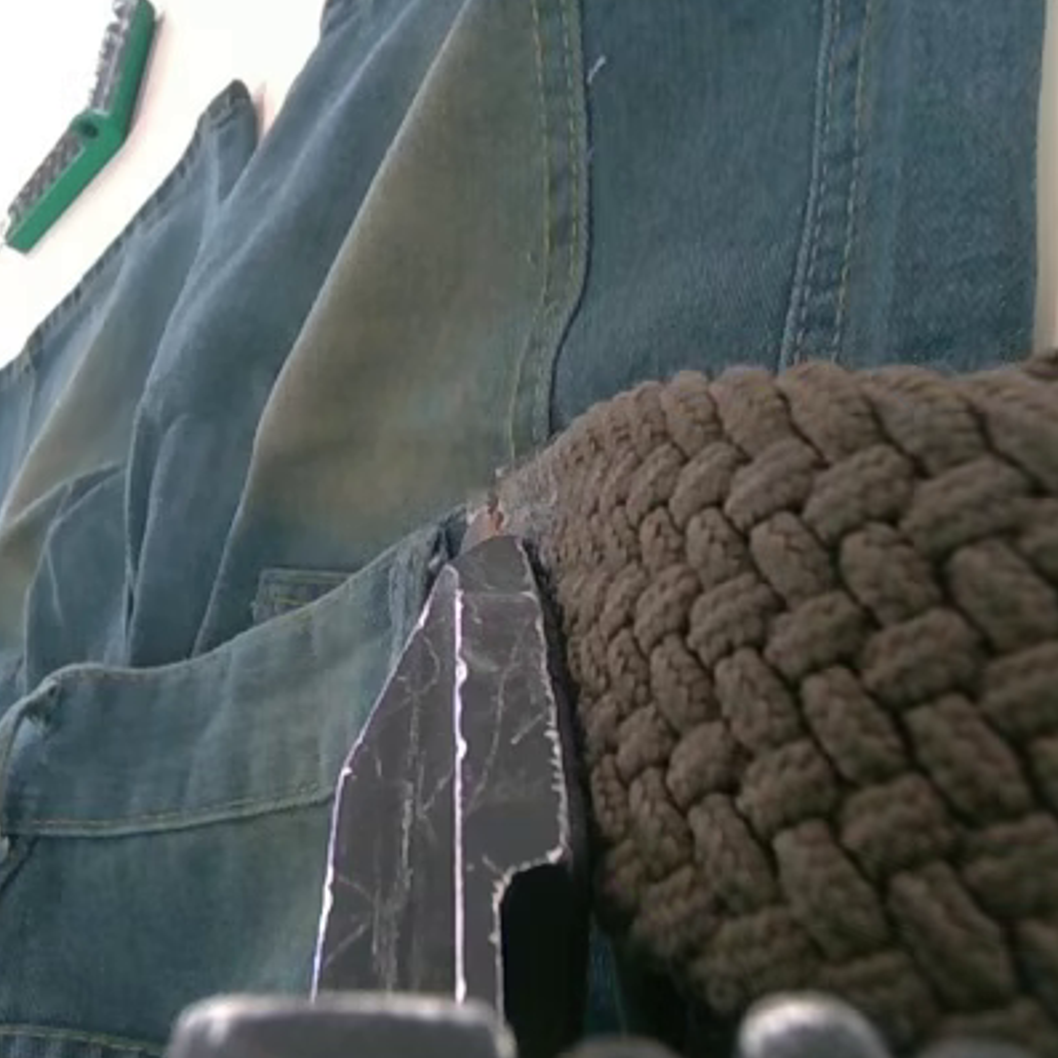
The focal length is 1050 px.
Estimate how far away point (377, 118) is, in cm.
29.6
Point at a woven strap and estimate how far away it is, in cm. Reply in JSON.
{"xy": [958, 667], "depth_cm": 6.1}
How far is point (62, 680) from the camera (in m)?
0.25
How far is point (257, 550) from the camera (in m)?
0.26
